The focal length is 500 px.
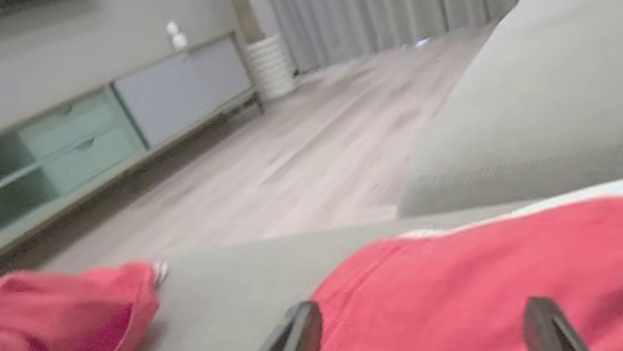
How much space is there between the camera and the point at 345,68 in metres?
3.850

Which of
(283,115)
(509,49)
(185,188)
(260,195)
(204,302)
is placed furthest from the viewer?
(283,115)

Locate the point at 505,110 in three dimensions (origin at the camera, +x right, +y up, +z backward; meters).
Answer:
(0.244, 0.085, -0.628)

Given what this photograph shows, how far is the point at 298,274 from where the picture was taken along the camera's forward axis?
0.402 metres

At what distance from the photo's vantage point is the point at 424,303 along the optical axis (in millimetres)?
191

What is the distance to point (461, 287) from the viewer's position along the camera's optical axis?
0.190 m

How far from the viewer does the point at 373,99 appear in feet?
8.723

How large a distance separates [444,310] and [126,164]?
8.068 ft

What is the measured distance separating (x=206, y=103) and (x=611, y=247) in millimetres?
2889

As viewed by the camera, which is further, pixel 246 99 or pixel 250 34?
pixel 250 34

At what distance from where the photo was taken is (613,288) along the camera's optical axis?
150mm

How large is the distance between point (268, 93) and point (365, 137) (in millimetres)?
1628

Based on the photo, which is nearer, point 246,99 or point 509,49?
point 509,49

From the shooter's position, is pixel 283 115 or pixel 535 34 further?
pixel 283 115

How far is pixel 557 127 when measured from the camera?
548mm

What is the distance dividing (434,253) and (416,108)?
2041mm

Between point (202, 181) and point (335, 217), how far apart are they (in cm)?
107.5

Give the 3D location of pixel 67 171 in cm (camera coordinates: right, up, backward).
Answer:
(-95.9, -0.1, -226.6)

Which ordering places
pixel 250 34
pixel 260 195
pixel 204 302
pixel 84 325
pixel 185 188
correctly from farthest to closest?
pixel 250 34 > pixel 185 188 > pixel 260 195 > pixel 204 302 > pixel 84 325

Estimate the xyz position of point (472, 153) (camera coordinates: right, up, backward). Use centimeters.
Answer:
(19.1, 2.9, -59.5)

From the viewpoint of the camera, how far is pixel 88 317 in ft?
1.166

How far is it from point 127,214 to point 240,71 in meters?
1.231

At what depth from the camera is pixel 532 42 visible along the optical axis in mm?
866
